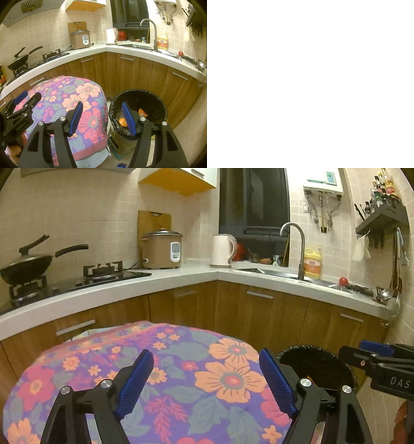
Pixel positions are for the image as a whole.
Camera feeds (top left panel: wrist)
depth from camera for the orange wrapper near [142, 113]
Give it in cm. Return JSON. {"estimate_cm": 37.5}
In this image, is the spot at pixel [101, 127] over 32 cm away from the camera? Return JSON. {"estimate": false}
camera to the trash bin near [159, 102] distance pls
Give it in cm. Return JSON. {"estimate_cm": 32.5}
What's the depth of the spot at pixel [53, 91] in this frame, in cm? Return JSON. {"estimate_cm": 37.0}
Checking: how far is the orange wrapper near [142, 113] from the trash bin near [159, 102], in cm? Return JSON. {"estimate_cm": 11.0}
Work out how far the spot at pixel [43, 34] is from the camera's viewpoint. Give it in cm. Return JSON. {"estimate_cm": 69.9}
